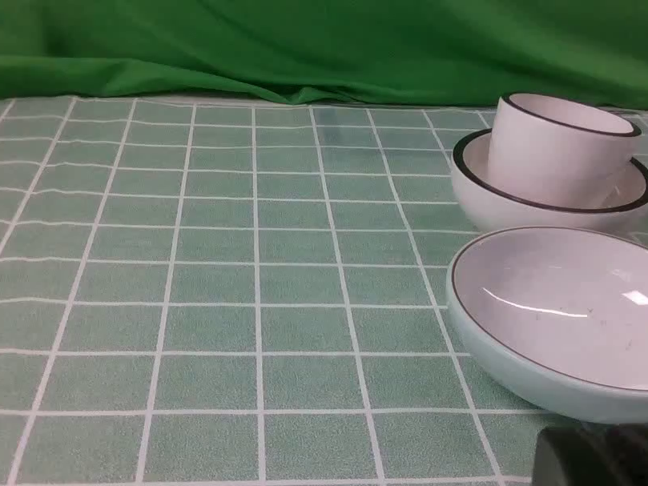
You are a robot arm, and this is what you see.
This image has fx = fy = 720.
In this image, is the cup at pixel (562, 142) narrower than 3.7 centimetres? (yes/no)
No.
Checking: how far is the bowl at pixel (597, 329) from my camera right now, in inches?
Roughly 14.6 inches from the viewpoint.
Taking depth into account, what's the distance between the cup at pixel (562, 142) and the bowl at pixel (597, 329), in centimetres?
About 9.8 centimetres apart.
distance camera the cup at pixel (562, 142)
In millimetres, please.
It's about 377 millimetres away.
